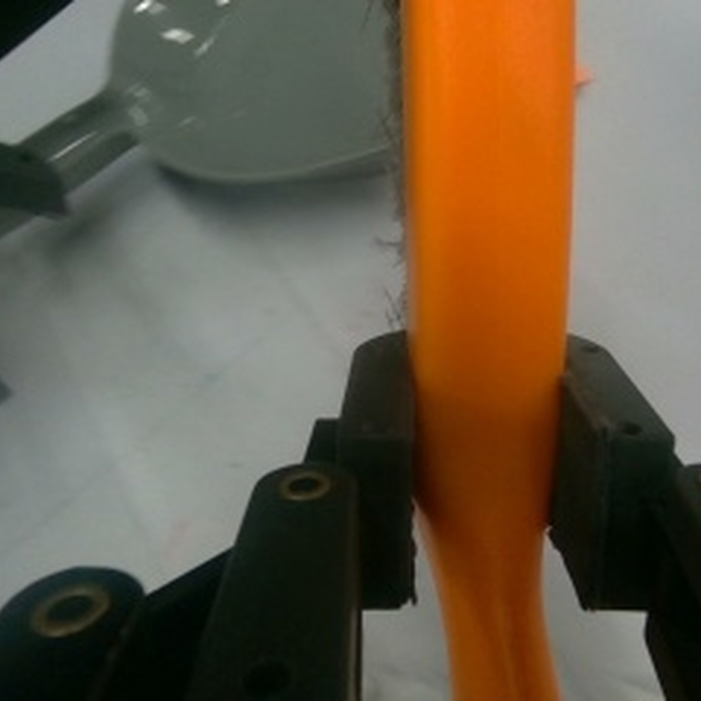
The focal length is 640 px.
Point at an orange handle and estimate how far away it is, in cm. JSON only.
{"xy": [486, 48], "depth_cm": 8.0}
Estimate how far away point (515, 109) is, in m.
0.081
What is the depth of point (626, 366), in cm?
18.4
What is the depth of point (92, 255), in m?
0.268
